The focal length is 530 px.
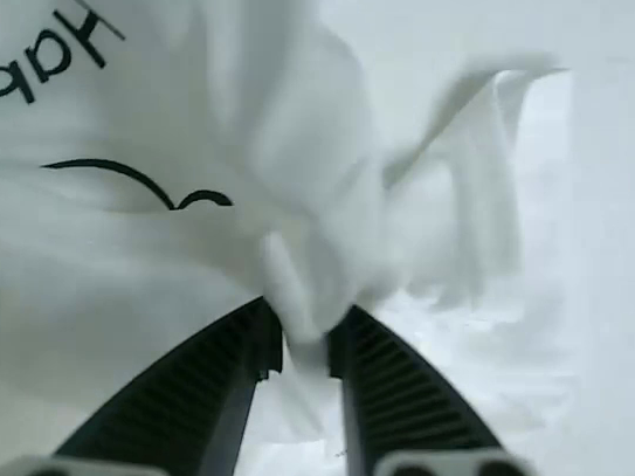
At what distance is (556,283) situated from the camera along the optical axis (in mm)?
185

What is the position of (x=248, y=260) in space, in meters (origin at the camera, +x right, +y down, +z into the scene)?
(-0.021, 0.007, 0.160)

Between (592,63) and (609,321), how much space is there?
3.54 inches

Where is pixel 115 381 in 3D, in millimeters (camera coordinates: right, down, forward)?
(-63, 45, 164)

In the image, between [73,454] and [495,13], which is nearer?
[73,454]

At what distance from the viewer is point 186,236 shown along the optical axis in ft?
0.53

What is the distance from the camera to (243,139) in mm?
155

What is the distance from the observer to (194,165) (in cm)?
15.9

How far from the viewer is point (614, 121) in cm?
18.3

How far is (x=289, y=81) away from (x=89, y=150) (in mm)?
63

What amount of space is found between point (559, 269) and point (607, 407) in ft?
0.18

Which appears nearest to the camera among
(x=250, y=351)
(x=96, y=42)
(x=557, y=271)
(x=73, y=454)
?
(x=73, y=454)

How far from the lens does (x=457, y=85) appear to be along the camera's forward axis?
0.18 m

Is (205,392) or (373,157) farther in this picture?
(373,157)

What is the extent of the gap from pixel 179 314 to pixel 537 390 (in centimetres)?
12.5

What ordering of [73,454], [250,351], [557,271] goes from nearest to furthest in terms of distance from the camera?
[73,454] → [250,351] → [557,271]

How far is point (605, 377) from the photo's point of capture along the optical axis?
0.19 meters

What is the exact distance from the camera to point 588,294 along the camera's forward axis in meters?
0.19

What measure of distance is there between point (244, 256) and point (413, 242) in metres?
0.05

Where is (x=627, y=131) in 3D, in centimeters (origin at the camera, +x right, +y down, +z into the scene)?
(10.7, -3.7, 18.4)

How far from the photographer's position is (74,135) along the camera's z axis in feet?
0.51

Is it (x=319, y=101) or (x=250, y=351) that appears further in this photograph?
(x=319, y=101)

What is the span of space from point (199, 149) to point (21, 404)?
9.7 centimetres
